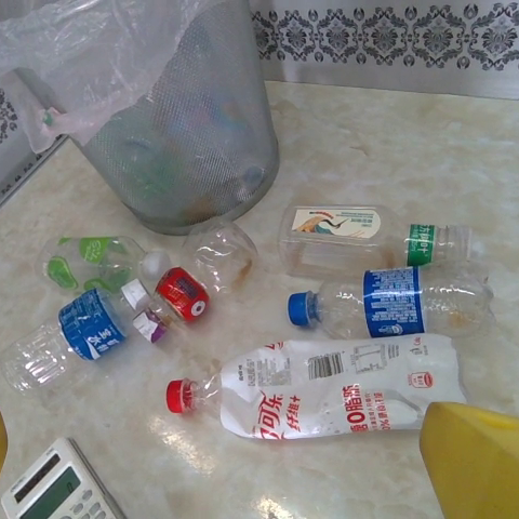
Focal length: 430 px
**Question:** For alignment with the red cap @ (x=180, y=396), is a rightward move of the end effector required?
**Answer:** No

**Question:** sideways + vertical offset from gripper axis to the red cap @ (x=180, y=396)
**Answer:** Left by 27 mm and down by 191 mm

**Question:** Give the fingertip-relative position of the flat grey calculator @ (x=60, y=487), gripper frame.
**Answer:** Left by 134 mm, down by 269 mm and forward by 183 mm

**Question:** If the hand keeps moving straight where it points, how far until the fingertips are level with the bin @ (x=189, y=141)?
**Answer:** 354 mm

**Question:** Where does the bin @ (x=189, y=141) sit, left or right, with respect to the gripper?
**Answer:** Left

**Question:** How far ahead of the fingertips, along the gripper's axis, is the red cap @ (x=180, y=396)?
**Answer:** 213 mm

